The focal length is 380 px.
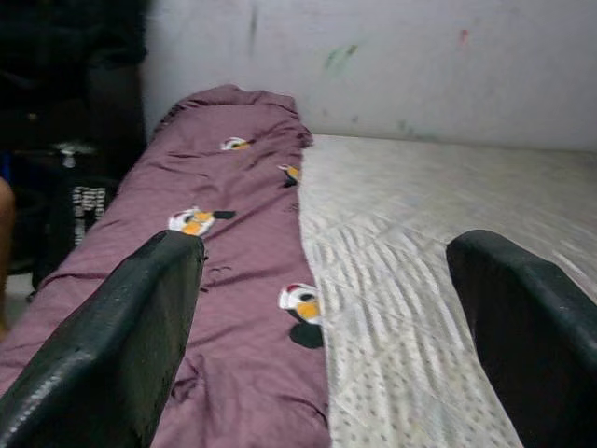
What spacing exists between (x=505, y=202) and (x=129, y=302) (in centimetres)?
113.7

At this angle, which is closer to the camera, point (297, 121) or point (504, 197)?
point (504, 197)

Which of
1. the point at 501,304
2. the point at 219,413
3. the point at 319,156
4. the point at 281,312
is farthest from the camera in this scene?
the point at 319,156

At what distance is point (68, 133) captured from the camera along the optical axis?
1.047 metres

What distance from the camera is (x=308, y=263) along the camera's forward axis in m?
0.702

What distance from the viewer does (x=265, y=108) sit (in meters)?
1.285

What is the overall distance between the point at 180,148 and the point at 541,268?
42.45 inches

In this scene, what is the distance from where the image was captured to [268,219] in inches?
31.52

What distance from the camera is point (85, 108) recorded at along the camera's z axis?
101.8 cm

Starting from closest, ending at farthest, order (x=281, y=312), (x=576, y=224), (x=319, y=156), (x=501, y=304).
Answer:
(x=501, y=304) < (x=281, y=312) < (x=576, y=224) < (x=319, y=156)

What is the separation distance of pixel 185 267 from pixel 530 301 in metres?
0.070

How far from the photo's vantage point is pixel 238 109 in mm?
1260

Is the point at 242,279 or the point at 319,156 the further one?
the point at 319,156

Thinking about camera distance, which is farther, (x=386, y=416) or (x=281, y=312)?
(x=281, y=312)

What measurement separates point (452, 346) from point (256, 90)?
3.584 ft

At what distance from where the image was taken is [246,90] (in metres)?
1.351

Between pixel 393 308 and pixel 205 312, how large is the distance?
30.4 centimetres

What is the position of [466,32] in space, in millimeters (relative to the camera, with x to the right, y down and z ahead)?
(575, -651, 1308)

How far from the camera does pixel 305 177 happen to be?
1064mm

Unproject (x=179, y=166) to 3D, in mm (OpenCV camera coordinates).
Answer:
(-312, -140, 981)

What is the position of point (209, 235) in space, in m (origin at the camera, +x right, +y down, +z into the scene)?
(-0.176, 0.029, 0.739)

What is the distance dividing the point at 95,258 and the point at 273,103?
84.7cm

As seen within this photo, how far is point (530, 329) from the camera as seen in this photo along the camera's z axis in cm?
7.0
